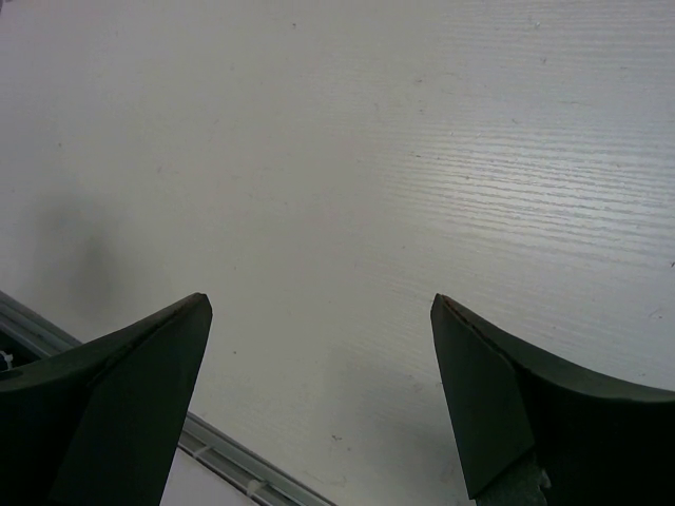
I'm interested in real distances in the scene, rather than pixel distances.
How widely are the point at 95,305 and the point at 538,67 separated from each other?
0.46 meters

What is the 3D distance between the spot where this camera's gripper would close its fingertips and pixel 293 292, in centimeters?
16.8

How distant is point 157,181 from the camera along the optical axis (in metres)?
0.41

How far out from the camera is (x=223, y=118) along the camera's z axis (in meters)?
0.37

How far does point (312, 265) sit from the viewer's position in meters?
0.31

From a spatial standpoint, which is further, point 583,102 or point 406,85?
point 406,85

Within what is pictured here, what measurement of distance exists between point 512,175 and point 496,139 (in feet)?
0.08

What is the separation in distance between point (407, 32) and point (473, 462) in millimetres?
277

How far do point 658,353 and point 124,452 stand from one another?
236 mm

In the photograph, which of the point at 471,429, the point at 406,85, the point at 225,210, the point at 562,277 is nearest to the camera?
the point at 471,429

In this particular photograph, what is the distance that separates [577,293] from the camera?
8.78 inches

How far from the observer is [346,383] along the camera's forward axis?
0.29 meters

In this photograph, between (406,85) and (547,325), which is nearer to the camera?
(547,325)

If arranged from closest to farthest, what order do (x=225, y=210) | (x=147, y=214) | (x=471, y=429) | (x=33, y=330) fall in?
(x=471, y=429)
(x=225, y=210)
(x=147, y=214)
(x=33, y=330)

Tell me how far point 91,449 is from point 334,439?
23.3 cm

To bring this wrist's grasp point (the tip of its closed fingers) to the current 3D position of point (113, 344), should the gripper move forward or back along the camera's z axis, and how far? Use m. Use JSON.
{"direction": "back", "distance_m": 0.055}

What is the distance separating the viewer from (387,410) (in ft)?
0.89

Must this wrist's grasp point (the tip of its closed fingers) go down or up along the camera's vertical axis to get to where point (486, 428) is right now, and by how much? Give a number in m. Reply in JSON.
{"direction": "down", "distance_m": 0.024}

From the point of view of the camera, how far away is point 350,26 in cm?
30.9

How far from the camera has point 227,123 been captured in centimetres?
36.4

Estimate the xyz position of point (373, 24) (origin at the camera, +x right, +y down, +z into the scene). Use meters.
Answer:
(0.026, -0.171, 0.299)

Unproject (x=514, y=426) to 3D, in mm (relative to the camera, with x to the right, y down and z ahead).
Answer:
(36, 34, 83)

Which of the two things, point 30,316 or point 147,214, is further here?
point 30,316

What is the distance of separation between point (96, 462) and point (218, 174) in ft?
1.02

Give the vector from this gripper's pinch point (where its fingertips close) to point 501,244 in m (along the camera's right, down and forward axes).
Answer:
(0.103, -0.026, 0.095)

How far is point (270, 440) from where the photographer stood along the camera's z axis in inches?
12.44

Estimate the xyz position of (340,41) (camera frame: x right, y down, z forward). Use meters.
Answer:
(0.002, -0.166, 0.312)
